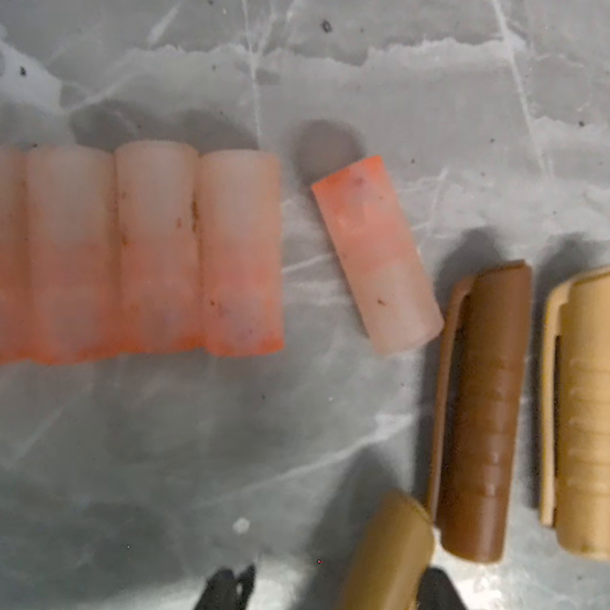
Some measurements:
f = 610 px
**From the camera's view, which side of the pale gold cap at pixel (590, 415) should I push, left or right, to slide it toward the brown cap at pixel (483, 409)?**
Right.

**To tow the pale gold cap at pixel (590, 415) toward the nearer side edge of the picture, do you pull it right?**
Yes.

